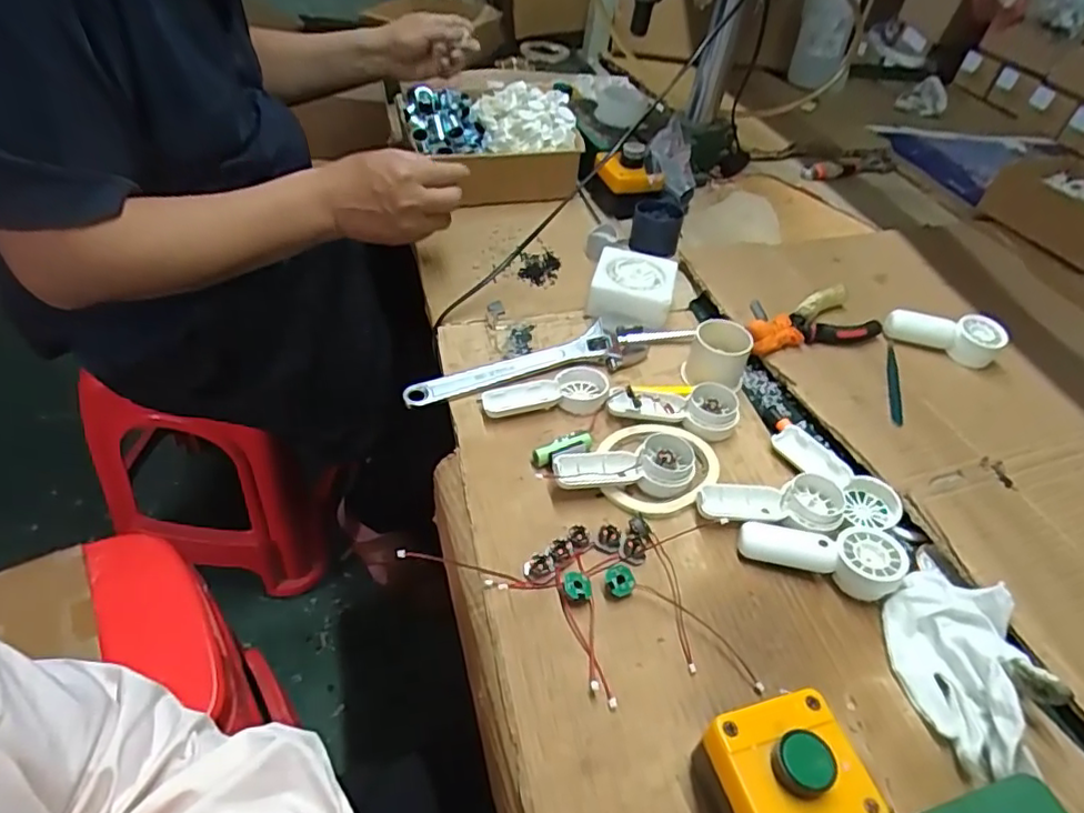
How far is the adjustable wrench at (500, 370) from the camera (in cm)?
59.8
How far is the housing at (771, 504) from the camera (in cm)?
50.2
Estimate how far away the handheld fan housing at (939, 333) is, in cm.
66.7
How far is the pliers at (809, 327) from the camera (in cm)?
65.3
